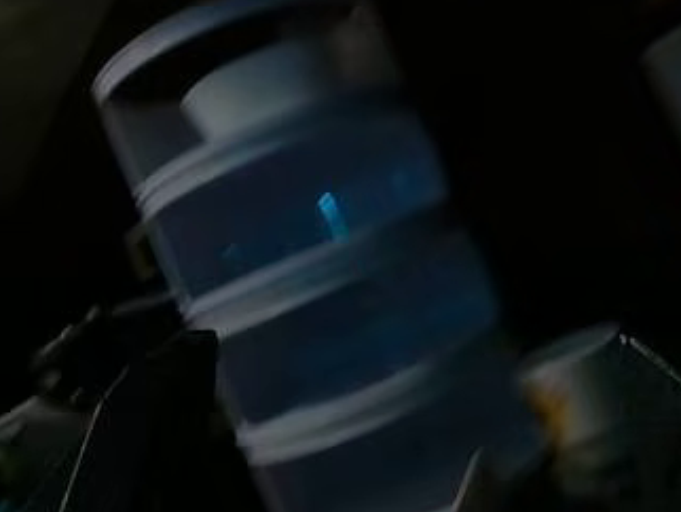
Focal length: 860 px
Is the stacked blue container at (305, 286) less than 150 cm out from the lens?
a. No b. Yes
b

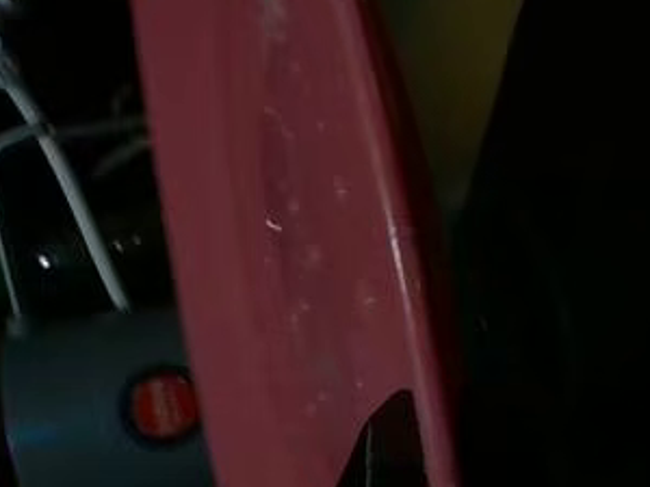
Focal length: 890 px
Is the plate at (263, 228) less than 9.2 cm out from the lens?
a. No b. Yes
a

